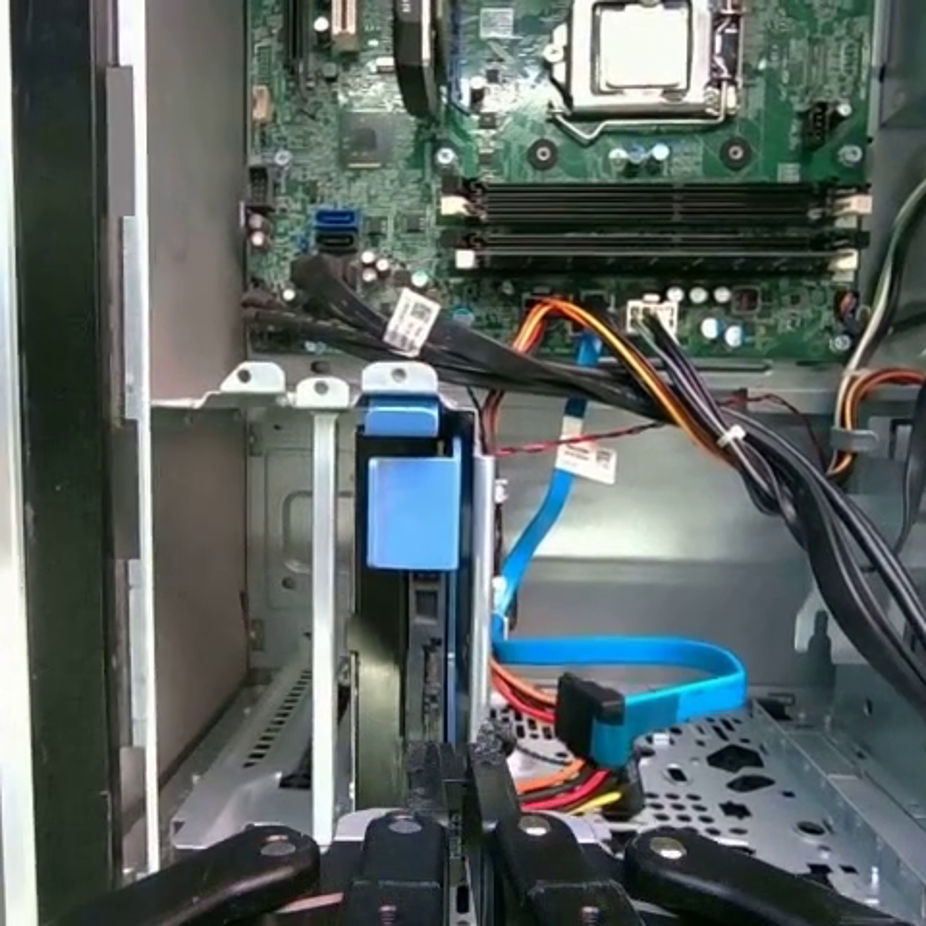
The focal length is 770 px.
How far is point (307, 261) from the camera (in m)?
0.27
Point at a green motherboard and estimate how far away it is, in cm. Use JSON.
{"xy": [338, 143], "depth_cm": 30.8}
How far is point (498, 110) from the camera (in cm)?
30.2
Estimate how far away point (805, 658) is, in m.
0.33
